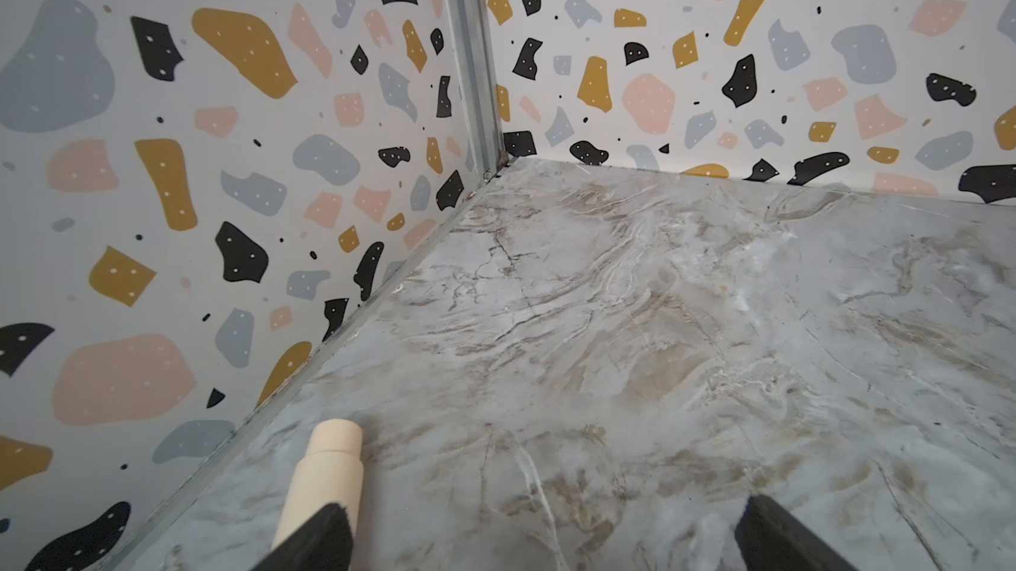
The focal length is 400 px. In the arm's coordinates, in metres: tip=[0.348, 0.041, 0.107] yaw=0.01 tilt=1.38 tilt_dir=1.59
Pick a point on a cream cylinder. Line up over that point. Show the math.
Cream cylinder: pixel (332, 474)
Spot straight below the gripper: below the picture
Error right in the picture ~ -0.101 m
Error up in the picture ~ 0.058 m
Picture right, in the arm's axes = (cos(yaw), sin(yaw)) = (cos(0.01), sin(0.01)) = (1.000, 0.010)
Picture up, in the arm's axes = (-sin(yaw), cos(yaw)) = (-0.010, 1.000)
Move = error right * picture right + error up * picture up = -0.101 * (1.000, 0.010) + 0.058 * (-0.010, 1.000) = (-0.102, 0.057) m
Target = tip + move = (0.348, 0.041) + (-0.102, 0.057) = (0.246, 0.098) m
Distance to move = sqrt((-0.102)**2 + 0.057**2) = 0.117 m
Lined up to begin with (within 0.02 m)? 0.117 >= 0.02, so no
